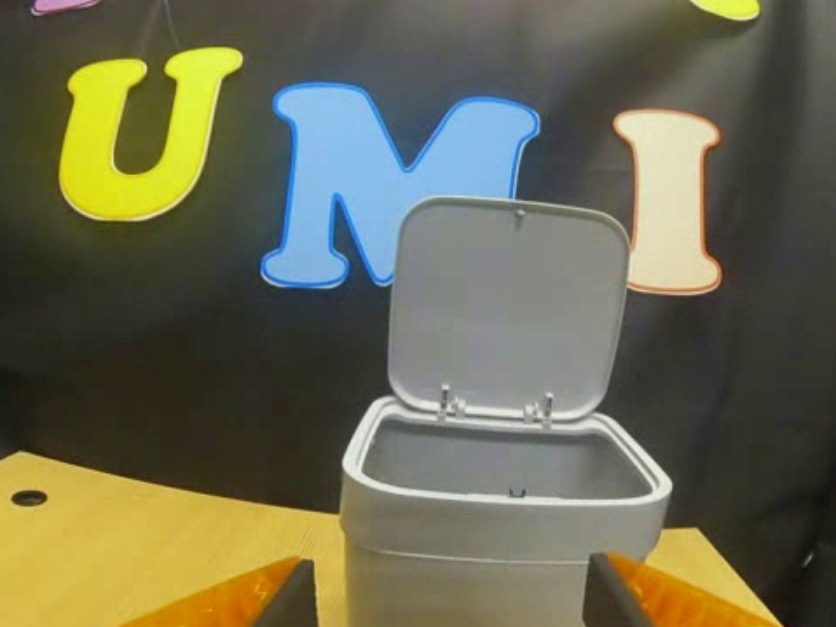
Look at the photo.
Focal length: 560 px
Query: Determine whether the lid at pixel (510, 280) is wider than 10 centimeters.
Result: Yep
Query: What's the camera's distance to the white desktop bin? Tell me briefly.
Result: About 49.0 centimeters.
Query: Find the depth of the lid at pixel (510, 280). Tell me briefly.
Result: The lid at pixel (510, 280) sits about 45.3 centimeters away.
